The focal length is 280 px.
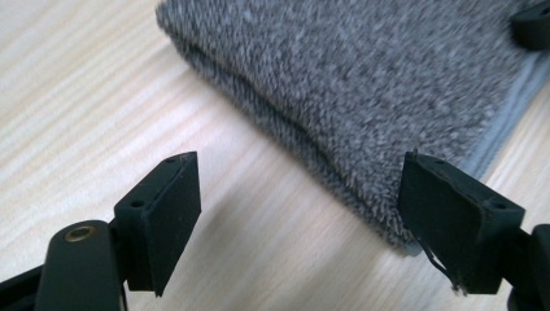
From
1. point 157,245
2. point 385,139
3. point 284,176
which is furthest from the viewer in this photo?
point 284,176

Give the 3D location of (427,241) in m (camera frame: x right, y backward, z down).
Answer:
(0.043, -0.078, 0.024)

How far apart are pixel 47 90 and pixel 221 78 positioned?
88 millimetres

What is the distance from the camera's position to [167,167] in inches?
3.15

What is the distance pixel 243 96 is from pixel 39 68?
108 millimetres

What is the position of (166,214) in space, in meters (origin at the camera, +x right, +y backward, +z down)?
(-0.026, -0.069, 0.015)

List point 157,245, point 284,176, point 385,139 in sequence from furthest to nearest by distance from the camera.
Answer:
point 284,176
point 385,139
point 157,245

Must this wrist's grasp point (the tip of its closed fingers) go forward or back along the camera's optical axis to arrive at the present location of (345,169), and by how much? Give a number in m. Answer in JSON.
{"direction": "back", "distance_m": 0.019}

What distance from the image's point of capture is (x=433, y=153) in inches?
3.81

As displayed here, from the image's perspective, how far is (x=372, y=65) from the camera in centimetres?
10.5

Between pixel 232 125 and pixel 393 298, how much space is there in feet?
0.312

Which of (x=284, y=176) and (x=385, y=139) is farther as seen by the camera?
(x=284, y=176)

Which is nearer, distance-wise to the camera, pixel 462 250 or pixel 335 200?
pixel 462 250

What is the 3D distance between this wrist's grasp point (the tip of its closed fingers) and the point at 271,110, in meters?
0.028

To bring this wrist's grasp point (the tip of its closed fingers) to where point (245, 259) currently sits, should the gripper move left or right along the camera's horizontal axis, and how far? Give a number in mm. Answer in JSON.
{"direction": "left", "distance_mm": 21}

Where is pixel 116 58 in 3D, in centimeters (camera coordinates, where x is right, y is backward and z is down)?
(-8.1, -14.3, -4.9)

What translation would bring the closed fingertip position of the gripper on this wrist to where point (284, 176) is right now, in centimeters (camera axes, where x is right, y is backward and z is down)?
(-0.6, -0.7, 0.3)

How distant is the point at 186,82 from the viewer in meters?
0.138

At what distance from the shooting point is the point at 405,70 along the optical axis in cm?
10.6

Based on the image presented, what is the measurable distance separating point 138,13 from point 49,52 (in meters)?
0.049

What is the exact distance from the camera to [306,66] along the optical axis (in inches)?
4.41

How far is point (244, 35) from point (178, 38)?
28 millimetres

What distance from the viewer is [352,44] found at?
0.346ft

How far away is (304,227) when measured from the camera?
112 mm

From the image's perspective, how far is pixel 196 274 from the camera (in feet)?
0.345

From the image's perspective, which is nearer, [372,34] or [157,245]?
[157,245]

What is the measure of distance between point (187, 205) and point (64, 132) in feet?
0.286
